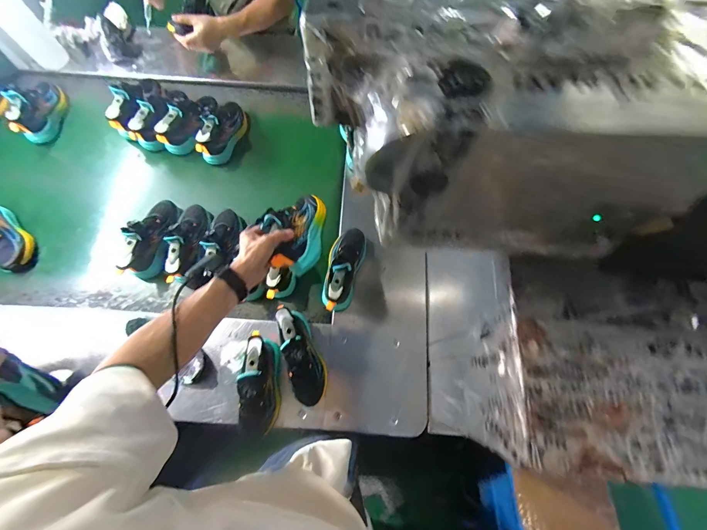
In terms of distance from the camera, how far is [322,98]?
27.2cm

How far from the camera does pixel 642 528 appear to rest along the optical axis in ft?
3.14

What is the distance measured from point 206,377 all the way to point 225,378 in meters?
0.04

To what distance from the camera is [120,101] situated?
0.90 m

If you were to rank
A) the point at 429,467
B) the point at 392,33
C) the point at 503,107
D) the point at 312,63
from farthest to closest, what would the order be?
the point at 429,467
the point at 312,63
the point at 392,33
the point at 503,107

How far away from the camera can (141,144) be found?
90.4 cm

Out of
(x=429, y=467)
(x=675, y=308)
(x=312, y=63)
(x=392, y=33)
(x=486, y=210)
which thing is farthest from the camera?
(x=429, y=467)

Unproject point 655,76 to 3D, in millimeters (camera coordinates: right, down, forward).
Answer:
(199, -124, 203)

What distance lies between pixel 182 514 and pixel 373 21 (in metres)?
0.39

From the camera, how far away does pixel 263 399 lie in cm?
66.5

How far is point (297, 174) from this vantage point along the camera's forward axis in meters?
0.98

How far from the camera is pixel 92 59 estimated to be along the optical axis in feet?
3.67

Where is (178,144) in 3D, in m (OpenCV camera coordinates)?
(-0.519, -0.357, 0.911)

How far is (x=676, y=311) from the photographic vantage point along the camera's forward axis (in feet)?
1.27

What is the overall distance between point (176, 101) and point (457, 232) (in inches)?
36.92

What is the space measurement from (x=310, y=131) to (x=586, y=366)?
2.941 ft

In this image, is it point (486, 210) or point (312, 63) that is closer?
point (312, 63)

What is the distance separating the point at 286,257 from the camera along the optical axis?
0.57 meters

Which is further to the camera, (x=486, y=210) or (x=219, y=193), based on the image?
(x=219, y=193)

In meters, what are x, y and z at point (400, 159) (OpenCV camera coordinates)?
(0.035, -0.078, 0.227)

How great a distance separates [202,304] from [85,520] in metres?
0.30

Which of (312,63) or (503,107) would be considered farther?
(312,63)

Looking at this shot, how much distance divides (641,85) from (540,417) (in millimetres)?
322
